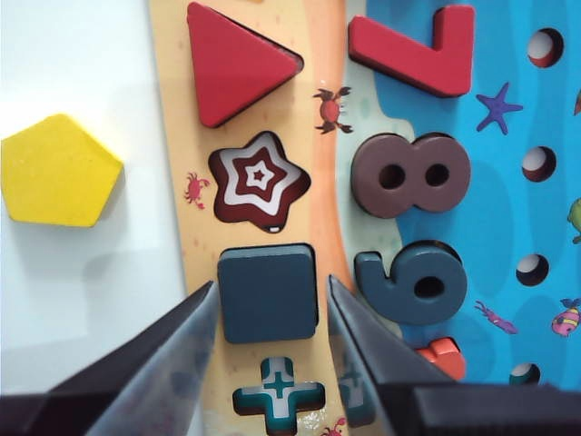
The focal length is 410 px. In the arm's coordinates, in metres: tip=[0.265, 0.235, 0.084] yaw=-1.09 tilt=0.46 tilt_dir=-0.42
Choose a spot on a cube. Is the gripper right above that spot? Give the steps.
Cube: at (268, 292)
Going straight down, the gripper lands at: (271, 290)
Gap right in the picture ~ 0.000 m
Gap up in the picture ~ -0.001 m
Picture right, in the arm's axes = (cos(yaw), sin(yaw)) = (cos(-1.09), sin(-1.09)) = (0.462, -0.887)
Picture up, in the arm's axes = (-sin(yaw), cos(yaw)) = (0.887, 0.462)
Move = gap right * picture right + gap up * picture up = 0.000 * (0.462, -0.887) + (-0.001) * (0.887, 0.462) = (-0.001, 0.000) m
Goal = tip + move = (0.265, 0.235) + (-0.001, 0.000) = (0.264, 0.235) m
Length of the move = sqrt((-0.001)**2 + 0.000**2) = 0.001 m
Lined up (within 0.02 m)? 0.001 < 0.02, so yes
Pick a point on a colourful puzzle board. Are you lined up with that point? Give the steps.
Colourful puzzle board: at (177, 110)
Going straight down, the gripper lands at: (271, 290)
Gap right in the picture ~ -0.029 m
Gap up in the picture ~ 0.056 m
Picture right, in the arm's axes = (cos(yaw), sin(yaw)) = (cos(-1.09), sin(-1.09)) = (0.462, -0.887)
Picture up, in the arm's axes = (-sin(yaw), cos(yaw)) = (0.887, 0.462)
Move = gap right * picture right + gap up * picture up = -0.029 * (0.462, -0.887) + 0.056 * (0.887, 0.462) = (0.036, 0.052) m
Goal = tip + move = (0.265, 0.235) + (0.036, 0.052) = (0.301, 0.287) m
Length of the move = sqrt(0.036**2 + 0.052**2) = 0.063 m
Lined up (within 0.02 m)? 0.063 >= 0.02, so no
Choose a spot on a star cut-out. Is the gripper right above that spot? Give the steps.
Star cut-out: at (259, 176)
Going straight down, the gripper lands at: (271, 290)
Gap right in the picture ~ -0.001 m
Gap up in the picture ~ 0.037 m
Picture right, in the arm's axes = (cos(yaw), sin(yaw)) = (cos(-1.09), sin(-1.09)) = (0.462, -0.887)
Picture up, in the arm's axes = (-sin(yaw), cos(yaw)) = (0.887, 0.462)
Move = gap right * picture right + gap up * picture up = -0.001 * (0.462, -0.887) + 0.037 * (0.887, 0.462) = (0.032, 0.018) m
Goal = tip + move = (0.265, 0.235) + (0.032, 0.018) = (0.297, 0.253) m
Length of the move = sqrt(0.032**2 + 0.018**2) = 0.037 m
Lined up (within 0.02 m)? 0.037 >= 0.02, so no
